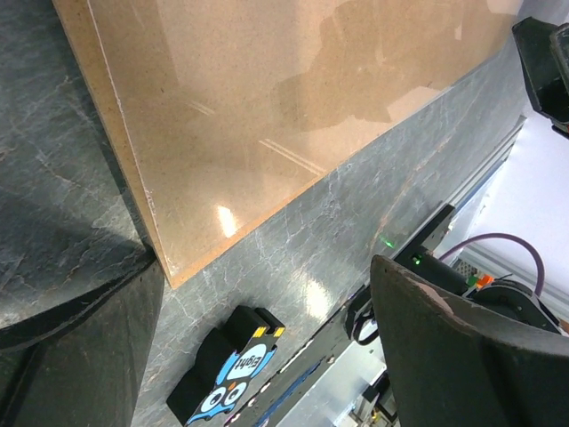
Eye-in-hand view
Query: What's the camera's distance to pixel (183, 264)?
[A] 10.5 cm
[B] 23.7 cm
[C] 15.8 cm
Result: C
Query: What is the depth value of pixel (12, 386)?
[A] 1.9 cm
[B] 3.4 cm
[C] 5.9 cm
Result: C
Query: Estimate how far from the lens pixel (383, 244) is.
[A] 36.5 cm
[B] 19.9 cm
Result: A
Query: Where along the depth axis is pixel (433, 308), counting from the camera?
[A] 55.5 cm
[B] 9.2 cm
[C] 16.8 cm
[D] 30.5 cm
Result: B
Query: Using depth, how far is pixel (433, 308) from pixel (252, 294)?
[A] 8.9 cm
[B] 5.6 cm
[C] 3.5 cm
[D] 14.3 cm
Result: D
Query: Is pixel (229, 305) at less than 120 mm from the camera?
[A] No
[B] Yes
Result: A
